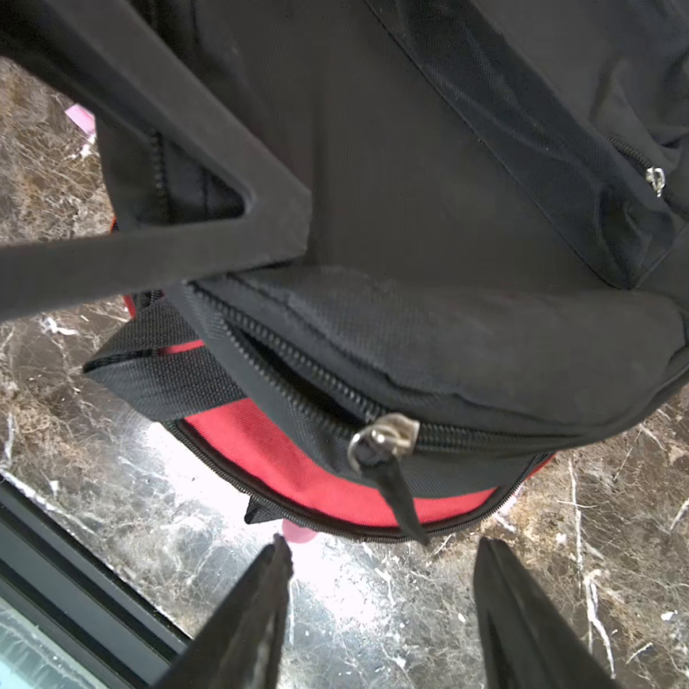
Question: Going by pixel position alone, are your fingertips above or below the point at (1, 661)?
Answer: The fingertips appear above the point at (1, 661) in the picture.

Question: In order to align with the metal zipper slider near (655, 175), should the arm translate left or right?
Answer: Pretty sure it's right.

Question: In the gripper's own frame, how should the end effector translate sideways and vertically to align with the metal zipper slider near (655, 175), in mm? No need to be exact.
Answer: The gripper should go 142 mm right and 71 mm up.

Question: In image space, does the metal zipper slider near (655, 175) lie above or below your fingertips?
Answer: The metal zipper slider near (655, 175) appears above the fingertips in the shot.

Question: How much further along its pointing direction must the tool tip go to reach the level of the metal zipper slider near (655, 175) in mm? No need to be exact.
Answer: Close to 157 mm.

